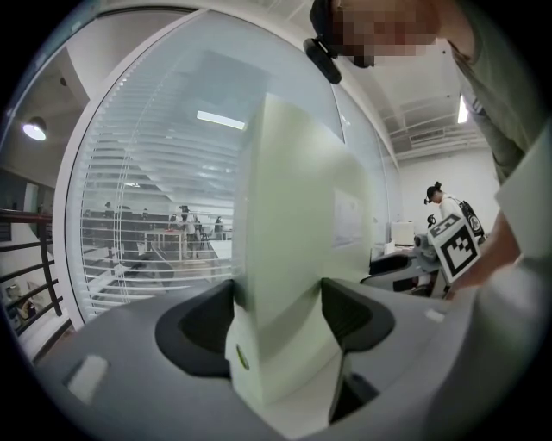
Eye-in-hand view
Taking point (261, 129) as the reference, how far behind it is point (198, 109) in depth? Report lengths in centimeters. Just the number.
20.7

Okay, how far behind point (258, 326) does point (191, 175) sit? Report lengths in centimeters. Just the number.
21.2

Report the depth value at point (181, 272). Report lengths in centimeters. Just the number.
24.9

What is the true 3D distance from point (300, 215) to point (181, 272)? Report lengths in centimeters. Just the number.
31.6

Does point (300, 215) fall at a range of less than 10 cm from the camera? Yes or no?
yes

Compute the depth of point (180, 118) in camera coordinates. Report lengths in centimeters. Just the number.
24.6

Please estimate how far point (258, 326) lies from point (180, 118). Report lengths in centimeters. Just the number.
44.8

